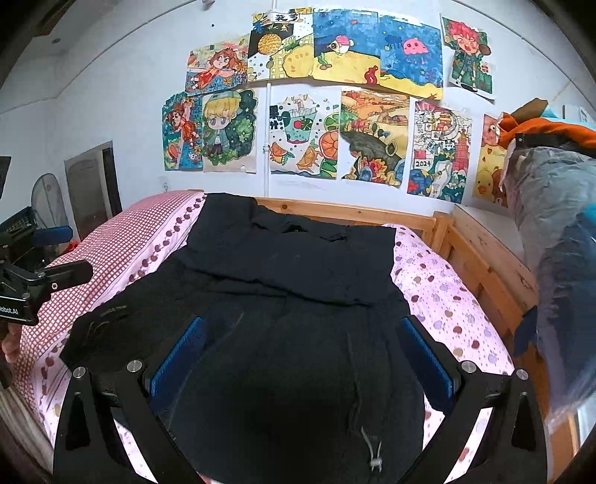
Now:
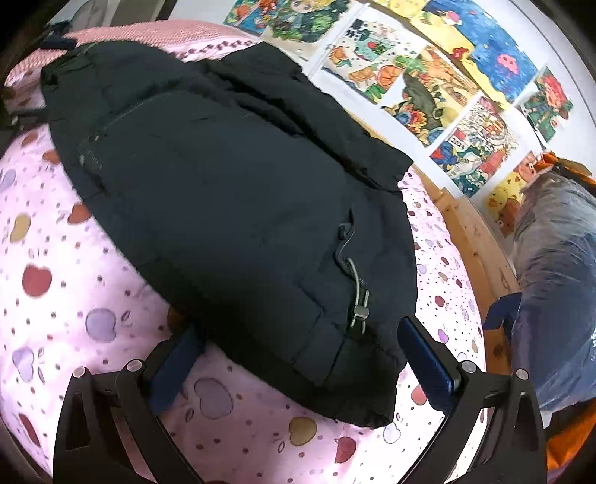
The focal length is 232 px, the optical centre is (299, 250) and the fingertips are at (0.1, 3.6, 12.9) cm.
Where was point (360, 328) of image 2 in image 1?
[378, 472]
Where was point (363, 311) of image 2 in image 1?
[377, 461]
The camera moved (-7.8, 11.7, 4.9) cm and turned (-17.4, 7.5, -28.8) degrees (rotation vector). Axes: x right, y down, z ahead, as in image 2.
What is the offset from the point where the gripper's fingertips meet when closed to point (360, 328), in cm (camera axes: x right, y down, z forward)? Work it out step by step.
Same point in image 1: (378, 472)
Lens distortion: too large to triangulate
Depth ≈ 14.2 cm
Right of the camera ≈ 4.0 cm
Down from the camera ≈ 5.2 cm
From the fingertips = (right, down, depth) − fingertips = (4.0, 5.2, 14.2) − (0.1, 3.6, 12.9) = (3.9, 1.6, 1.3) cm
Is that point where the fingertips would close? maybe
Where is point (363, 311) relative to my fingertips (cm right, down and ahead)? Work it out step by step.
Same point in image 1: (377, 461)
Lens distortion: too large to triangulate
Depth ≈ 14.7 cm
Right of the camera ≈ 4.2 cm
Down from the camera ≈ 4.1 cm
From the fingertips = (right, down, depth) − fingertips = (4.2, 4.1, 14.7) − (0.1, 3.6, 12.9) = (4.1, 0.5, 1.8) cm
Is that point where the fingertips would close? no
